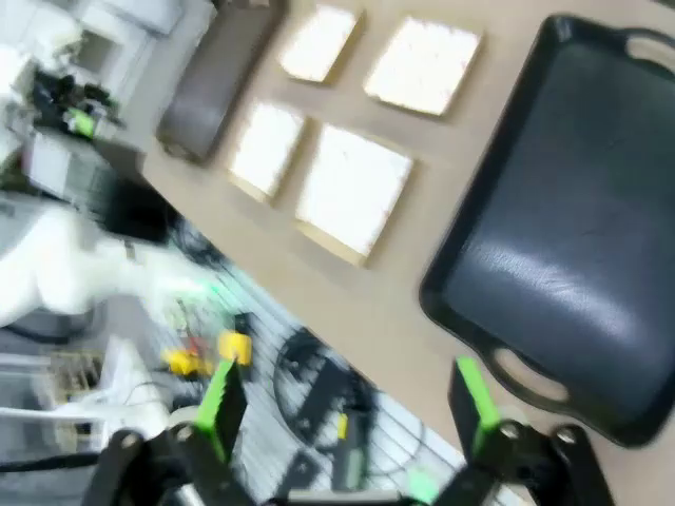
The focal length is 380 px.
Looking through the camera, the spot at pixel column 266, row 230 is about 57.9 cm away.
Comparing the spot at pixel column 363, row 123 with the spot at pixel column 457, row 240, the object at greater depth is the spot at pixel column 363, row 123.
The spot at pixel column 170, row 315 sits 86.9 cm from the camera.
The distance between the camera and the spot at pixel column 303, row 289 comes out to 52.0 cm.
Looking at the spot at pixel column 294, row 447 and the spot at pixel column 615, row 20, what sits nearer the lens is the spot at pixel column 615, row 20.
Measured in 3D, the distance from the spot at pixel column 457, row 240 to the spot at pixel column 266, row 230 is 30.5 cm.
